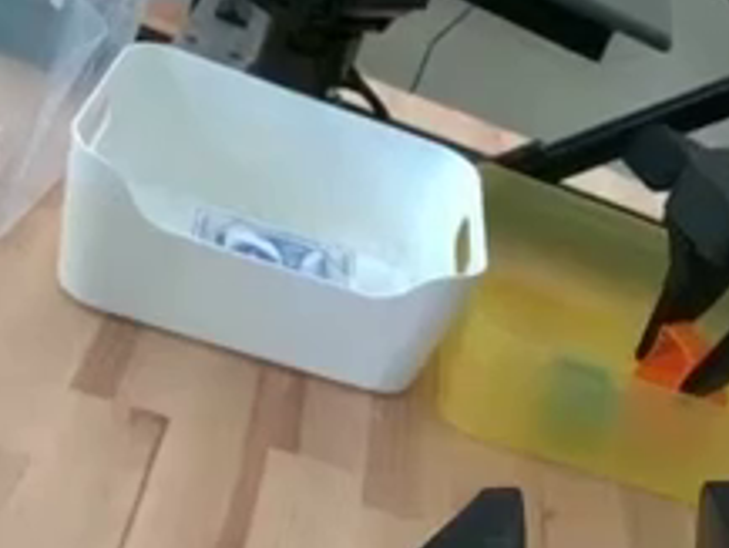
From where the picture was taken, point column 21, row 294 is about 52.0 centimeters away.
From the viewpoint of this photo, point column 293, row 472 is 48.0 centimeters away.
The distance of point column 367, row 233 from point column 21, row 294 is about 18.9 centimeters.
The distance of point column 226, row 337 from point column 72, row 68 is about 13.8 centimeters.
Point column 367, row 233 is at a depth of 62.0 centimeters.
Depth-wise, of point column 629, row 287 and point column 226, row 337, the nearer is point column 226, row 337.
